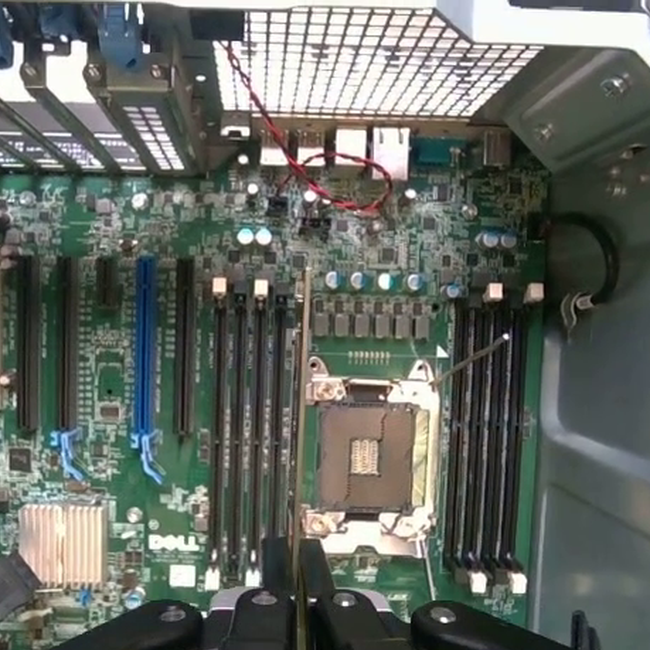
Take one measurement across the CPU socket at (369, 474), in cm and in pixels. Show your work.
Real size ≈ 8.8 cm
Endpoints: (366, 548), (374, 380)
Size in the image = √((374 - 366)² + (548 - 380)²) = 168 px
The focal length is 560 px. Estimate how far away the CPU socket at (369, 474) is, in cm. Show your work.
Depth = focal length × real size / size in the image = 560 × 8.8 / 168 = 29.3 cm
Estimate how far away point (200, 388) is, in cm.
29.6
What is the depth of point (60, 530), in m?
0.292
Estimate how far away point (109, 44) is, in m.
0.167
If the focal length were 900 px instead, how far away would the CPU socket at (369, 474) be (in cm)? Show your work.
Depth = focal length × real size / size in the image = 900 × 8.8 / 168 = 47.1 cm
